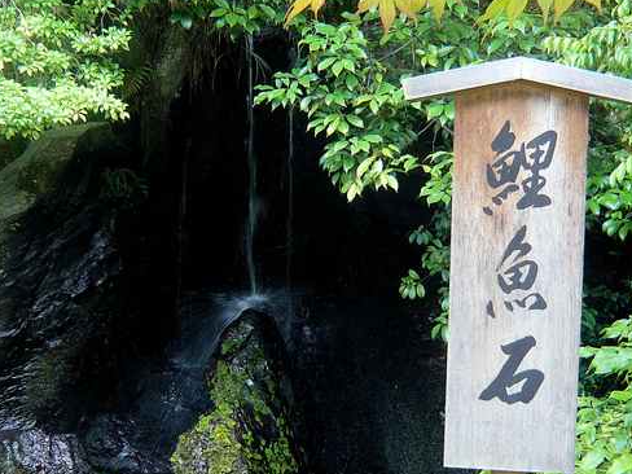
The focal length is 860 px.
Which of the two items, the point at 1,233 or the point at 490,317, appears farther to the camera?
the point at 1,233

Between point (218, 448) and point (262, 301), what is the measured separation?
2.68m

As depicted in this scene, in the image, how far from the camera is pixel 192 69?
8310 millimetres

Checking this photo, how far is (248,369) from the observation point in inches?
297

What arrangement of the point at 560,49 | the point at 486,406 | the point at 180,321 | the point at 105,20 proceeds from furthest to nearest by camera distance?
the point at 180,321 > the point at 105,20 > the point at 560,49 > the point at 486,406

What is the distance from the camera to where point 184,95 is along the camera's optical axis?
336 inches

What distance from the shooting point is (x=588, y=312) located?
6.46 metres

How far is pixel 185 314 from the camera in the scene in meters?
9.22

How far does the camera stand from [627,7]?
4.64 m

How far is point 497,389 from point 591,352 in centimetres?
158

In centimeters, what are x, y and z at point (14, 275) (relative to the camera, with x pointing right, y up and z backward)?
(-271, -35, -774)

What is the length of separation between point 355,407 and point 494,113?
633cm

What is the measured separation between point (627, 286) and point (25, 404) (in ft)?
17.8

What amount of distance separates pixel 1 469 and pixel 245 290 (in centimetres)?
316

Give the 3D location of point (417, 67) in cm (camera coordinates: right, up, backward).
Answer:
(72, 120, -610)

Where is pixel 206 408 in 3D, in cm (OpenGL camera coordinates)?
(-110, -173, -860)

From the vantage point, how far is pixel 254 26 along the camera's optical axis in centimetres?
658

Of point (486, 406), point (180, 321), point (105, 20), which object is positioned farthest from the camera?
point (180, 321)

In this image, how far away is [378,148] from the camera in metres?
5.96

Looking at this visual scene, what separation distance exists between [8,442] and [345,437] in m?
3.15

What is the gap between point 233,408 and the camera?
7.20m

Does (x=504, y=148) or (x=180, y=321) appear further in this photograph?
(x=180, y=321)

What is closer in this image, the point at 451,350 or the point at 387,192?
the point at 451,350
